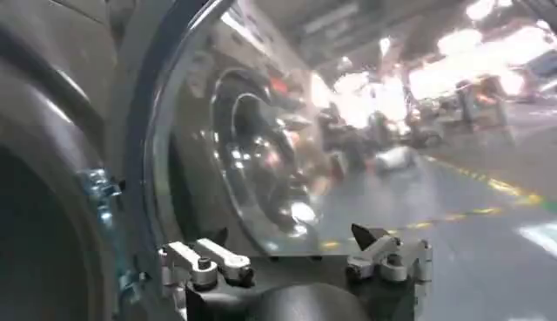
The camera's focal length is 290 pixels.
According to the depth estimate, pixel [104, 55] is 42.8 centimeters from the camera.
